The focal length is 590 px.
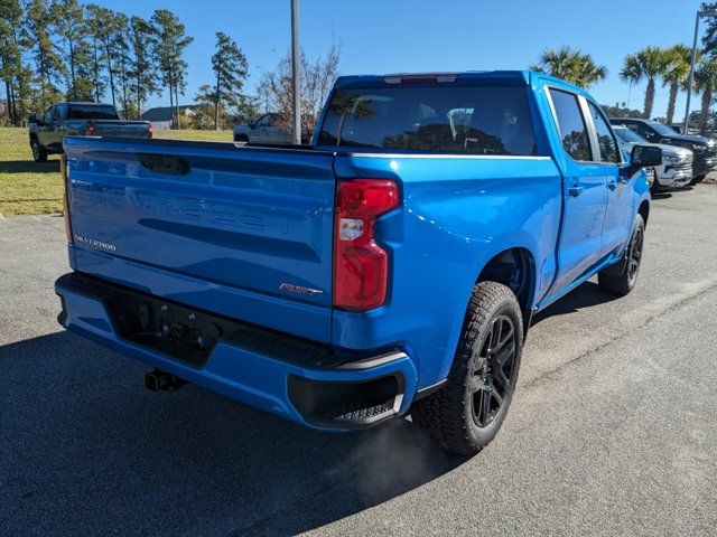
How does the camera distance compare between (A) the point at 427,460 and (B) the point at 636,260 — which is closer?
(A) the point at 427,460

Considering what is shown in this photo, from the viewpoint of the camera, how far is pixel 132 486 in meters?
2.66

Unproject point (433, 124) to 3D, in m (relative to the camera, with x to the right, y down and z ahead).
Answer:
(0.49, -0.95, 3.88)

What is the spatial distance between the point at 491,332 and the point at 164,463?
1714 mm

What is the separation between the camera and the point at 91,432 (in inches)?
122

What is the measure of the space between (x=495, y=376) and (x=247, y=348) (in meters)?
1.40

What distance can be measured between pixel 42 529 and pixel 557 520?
2.12 m

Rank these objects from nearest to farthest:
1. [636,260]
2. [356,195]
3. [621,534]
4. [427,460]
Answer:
[356,195] < [621,534] < [427,460] < [636,260]

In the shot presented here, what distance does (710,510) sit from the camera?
2596 mm

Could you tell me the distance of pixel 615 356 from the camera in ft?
14.4

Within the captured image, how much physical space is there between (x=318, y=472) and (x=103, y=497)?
3.14 feet

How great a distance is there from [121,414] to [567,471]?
239 cm

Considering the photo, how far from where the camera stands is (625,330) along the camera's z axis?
16.4ft

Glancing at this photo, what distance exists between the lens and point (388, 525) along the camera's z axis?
2441mm

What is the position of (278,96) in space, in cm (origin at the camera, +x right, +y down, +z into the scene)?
(-252, -540, 1845)

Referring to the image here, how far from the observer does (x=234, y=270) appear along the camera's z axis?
2395 millimetres

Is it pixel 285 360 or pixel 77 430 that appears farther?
pixel 77 430

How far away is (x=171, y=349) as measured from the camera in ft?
8.88

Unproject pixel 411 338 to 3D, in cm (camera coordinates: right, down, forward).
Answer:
(21, 28, 231)

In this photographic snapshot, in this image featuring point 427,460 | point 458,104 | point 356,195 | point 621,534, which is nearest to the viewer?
point 356,195

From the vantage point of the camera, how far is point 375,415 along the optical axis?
2.22 m

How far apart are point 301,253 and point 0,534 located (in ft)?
5.40

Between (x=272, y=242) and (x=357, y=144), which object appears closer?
(x=272, y=242)
